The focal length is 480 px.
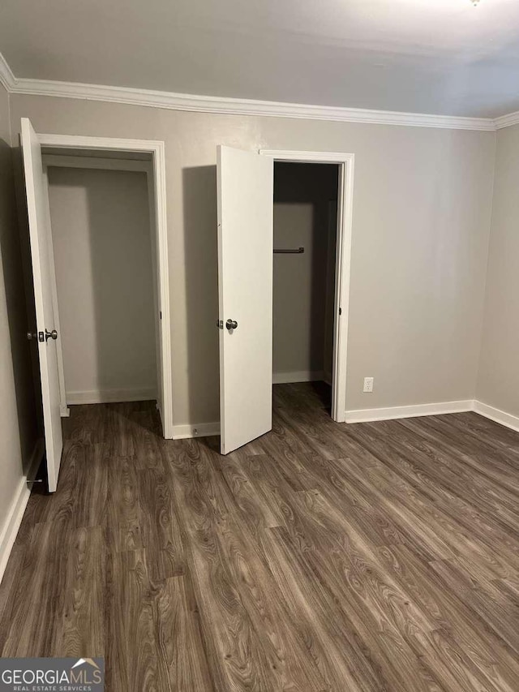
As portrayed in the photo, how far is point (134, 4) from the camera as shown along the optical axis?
2.01 metres

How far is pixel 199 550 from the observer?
231cm

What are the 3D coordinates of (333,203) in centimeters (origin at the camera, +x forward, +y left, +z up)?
(497, -77, 147)

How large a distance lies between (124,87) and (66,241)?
163 centimetres

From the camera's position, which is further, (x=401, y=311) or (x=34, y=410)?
(x=401, y=311)

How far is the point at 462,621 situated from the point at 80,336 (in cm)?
375

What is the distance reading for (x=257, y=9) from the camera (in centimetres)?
204

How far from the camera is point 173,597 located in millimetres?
1999

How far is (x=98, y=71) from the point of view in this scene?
2.80 m

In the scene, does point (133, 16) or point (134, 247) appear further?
point (134, 247)

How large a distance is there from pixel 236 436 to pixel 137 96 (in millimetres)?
2386

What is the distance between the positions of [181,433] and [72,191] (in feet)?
7.63

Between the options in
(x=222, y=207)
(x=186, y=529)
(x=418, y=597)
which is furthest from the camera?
(x=222, y=207)

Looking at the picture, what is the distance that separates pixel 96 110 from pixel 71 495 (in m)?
2.42

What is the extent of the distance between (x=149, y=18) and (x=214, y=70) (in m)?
0.67

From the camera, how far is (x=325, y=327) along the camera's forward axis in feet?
17.5

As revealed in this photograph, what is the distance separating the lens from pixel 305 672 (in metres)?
1.65

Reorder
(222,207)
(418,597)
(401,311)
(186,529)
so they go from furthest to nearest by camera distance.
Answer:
1. (401,311)
2. (222,207)
3. (186,529)
4. (418,597)

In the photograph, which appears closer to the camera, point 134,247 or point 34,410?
point 34,410

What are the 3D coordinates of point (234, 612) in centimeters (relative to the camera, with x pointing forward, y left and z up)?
(192, 10, -107)

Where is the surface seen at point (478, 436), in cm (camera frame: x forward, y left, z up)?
(378, -172, -71)

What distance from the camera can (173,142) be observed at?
331 cm

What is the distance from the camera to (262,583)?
2.09m
